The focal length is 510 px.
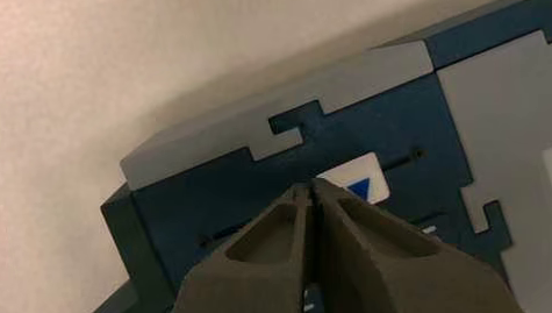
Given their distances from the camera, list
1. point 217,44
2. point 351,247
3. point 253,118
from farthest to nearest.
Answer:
point 217,44 > point 253,118 > point 351,247

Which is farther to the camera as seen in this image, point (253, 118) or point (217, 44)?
point (217, 44)

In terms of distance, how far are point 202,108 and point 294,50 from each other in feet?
0.167

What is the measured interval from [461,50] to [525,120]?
3.1 centimetres

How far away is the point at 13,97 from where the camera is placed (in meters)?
0.226

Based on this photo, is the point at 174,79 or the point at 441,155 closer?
the point at 441,155

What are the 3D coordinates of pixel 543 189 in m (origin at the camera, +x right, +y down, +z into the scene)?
(0.086, 0.010, 0.163)

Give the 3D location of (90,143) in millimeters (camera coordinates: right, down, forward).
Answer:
(-86, -6, 232)

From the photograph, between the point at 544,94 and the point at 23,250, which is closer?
the point at 544,94

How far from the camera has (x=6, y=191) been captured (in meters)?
0.232

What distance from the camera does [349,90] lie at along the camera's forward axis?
0.497 ft

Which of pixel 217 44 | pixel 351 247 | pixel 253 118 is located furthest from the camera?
pixel 217 44

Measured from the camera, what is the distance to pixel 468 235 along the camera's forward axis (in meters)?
0.162

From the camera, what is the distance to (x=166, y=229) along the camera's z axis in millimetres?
152

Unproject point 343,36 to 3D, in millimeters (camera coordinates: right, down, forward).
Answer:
(32, -57, 235)

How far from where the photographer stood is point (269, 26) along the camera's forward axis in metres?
0.231

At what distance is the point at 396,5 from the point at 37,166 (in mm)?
184

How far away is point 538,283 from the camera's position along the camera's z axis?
167mm

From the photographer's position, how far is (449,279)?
82 millimetres

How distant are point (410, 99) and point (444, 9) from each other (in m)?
0.107

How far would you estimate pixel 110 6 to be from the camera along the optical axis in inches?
8.79

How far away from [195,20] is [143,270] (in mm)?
122

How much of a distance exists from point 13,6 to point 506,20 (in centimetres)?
20.2
